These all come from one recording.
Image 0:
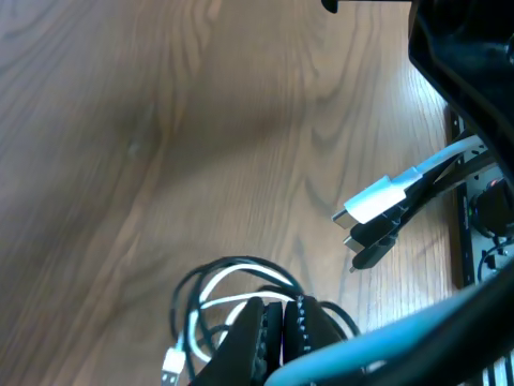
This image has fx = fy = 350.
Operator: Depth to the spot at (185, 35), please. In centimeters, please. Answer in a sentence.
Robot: In camera coordinates, the spot at (185, 35) has a depth of 55.4 cm.
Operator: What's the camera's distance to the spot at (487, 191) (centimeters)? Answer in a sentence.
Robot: The range from the camera to the spot at (487, 191) is 37.9 cm.
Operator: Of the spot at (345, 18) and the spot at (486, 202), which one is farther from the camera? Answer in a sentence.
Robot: Between the spot at (486, 202) and the spot at (345, 18), the greater distance from the camera belongs to the spot at (345, 18).
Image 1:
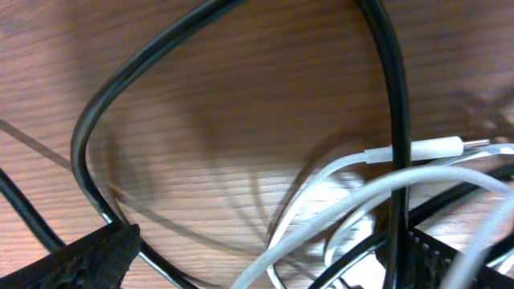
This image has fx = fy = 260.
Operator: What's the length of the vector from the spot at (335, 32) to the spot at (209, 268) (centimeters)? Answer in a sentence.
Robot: The spot at (209, 268) lies at a distance from the spot at (335, 32) of about 10.9 cm.
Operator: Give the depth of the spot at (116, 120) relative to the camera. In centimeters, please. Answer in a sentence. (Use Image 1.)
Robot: The spot at (116, 120) is at a depth of 9.2 cm.
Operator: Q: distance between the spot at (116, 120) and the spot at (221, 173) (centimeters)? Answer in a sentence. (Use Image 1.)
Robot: The actual distance between the spot at (116, 120) and the spot at (221, 173) is close to 4.1 cm.
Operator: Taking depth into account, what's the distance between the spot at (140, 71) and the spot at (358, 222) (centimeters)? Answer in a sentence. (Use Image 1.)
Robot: Going straight from the spot at (140, 71) to the spot at (358, 222) covers 9.1 cm.
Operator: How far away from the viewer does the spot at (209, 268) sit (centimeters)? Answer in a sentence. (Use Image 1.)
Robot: Measured from the camera, the spot at (209, 268) is 12.0 cm away.
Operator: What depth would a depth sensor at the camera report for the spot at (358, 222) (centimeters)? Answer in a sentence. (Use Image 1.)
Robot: Measured from the camera, the spot at (358, 222) is 9.5 cm away.
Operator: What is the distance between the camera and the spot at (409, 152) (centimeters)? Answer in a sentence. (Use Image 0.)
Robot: The spot at (409, 152) is at a depth of 47.5 cm.
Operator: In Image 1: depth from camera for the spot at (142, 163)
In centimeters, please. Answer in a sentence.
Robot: From where the picture was taken, the spot at (142, 163) is about 9.9 cm away.
